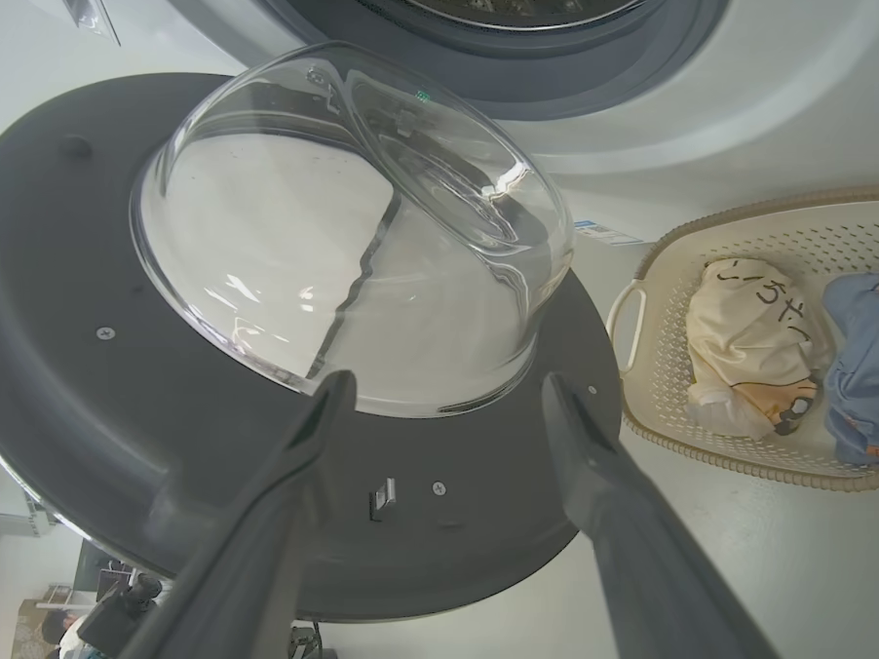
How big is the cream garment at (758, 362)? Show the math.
Physical size ≈ 18.3 cm
Endpoints: (755, 259), (761, 439)
Size in pixels = sqrt((761 - 755)^2 + (439 - 259)^2) = 180 px
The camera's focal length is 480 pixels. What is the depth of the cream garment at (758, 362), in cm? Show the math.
Distance = focal length * physical size / size in pixels = 480 * 18.3 / 180 = 48.8 cm
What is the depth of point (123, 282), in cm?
23.6
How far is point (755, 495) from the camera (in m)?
0.506
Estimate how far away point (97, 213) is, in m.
0.251
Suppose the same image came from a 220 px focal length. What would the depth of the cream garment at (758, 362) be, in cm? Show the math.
Distance = focal length * physical size / size in pixels = 220 * 18.3 / 180 = 22.4 cm
